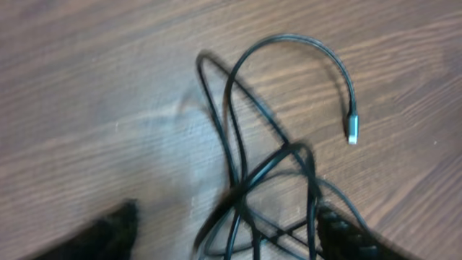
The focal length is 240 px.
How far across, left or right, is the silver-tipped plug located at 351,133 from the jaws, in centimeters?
right by 12.4
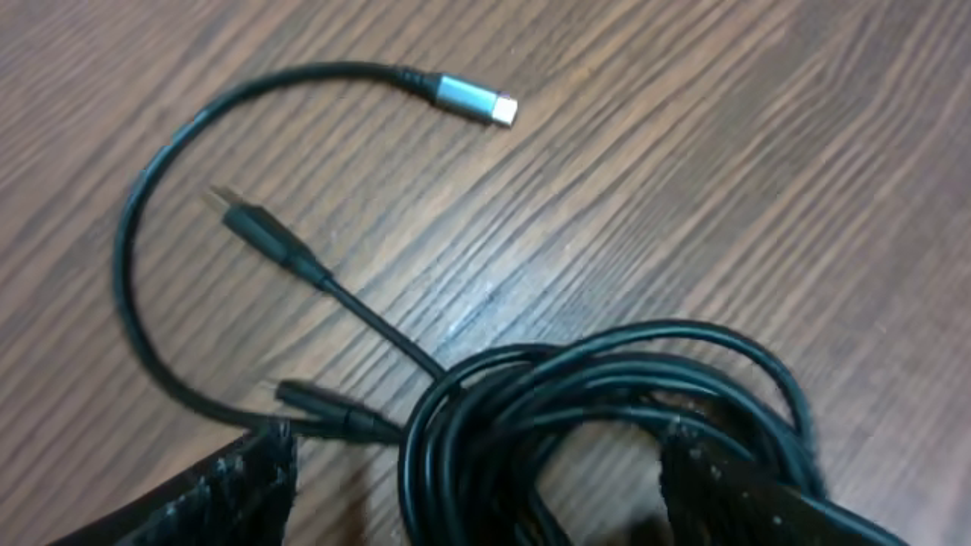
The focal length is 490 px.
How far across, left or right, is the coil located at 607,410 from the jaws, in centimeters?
right by 3.2
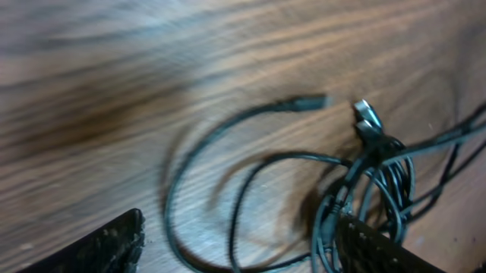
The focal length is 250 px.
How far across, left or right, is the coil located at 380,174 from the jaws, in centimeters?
right by 9.6
